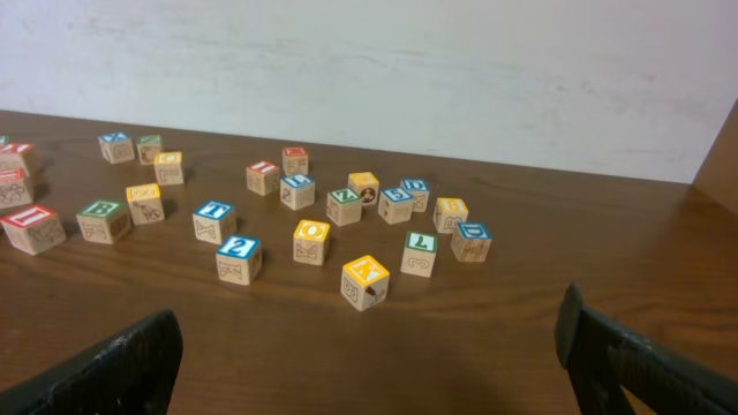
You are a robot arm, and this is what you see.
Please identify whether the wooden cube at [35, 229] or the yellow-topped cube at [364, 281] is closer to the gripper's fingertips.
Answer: yellow-topped cube
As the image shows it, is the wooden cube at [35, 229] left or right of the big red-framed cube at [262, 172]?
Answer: left
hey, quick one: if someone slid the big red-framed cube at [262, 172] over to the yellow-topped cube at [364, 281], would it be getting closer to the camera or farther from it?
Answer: closer
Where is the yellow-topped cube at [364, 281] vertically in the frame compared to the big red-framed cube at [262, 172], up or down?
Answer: down
